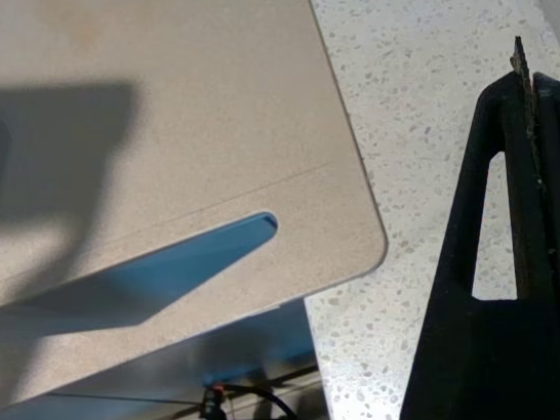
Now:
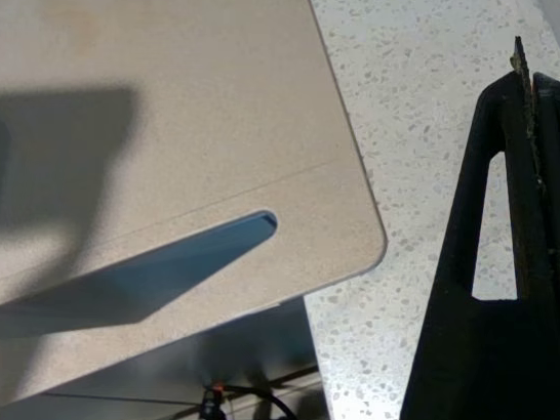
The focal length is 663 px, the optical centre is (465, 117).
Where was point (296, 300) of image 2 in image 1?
[297, 302]
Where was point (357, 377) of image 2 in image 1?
[358, 379]
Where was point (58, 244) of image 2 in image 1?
[58, 245]
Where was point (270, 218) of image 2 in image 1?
[270, 220]
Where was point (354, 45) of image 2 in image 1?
[354, 46]
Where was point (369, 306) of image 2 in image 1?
[370, 308]
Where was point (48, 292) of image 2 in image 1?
[47, 294]
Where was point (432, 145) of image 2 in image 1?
[433, 147]
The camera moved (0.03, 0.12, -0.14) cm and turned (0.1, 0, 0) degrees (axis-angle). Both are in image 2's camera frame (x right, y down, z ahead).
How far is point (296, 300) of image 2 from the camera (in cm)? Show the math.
Same point in image 1: (297, 302)
Lens distortion: small
Corrected for the turn = (297, 302) rotated by (-0.1, 0, 0) degrees = (297, 303)
Parallax in y = 303 - 300 = 3 px, too small to triangulate
Depth by eye ~ 32.7 cm
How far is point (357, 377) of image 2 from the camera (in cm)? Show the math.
Same point in image 1: (358, 379)
Lens distortion: small
Corrected for the turn = (358, 379) rotated by (-0.1, 0, 0) degrees = (358, 380)
Parallax in y = 380 - 377 = 3 px, too small to triangulate
Depth by eye ~ 31.0 cm
